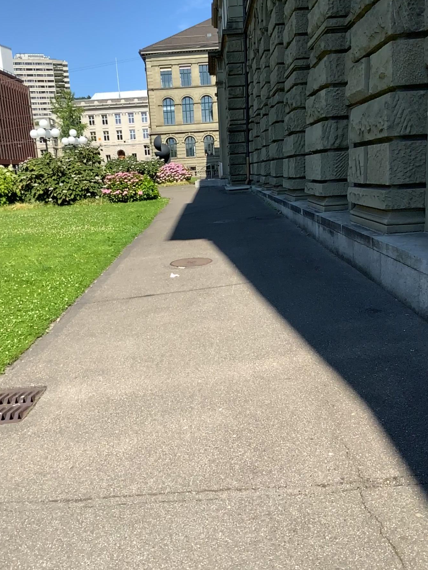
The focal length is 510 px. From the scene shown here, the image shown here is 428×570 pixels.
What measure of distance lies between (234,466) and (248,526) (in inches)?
17.5

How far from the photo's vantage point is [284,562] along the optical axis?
193 centimetres

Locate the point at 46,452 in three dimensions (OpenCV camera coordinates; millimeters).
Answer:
(-933, 932, 2842)

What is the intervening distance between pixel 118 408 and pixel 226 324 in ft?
5.48

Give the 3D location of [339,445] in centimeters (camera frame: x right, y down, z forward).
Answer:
(65, 83, 267)

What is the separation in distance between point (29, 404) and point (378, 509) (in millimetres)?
2359

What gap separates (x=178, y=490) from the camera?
7.89 ft

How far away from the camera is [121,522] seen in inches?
87.5

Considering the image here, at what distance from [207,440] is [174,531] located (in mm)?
729

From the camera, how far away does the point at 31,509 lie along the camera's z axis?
2348mm

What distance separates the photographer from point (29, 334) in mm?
4787

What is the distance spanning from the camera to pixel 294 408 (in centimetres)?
311

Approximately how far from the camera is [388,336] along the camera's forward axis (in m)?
4.12

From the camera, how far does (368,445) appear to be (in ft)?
8.65

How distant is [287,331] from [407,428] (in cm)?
182

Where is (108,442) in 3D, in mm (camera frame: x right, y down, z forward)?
(-592, 890, 2884)

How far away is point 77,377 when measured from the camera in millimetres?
3832

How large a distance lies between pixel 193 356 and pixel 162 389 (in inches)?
24.1
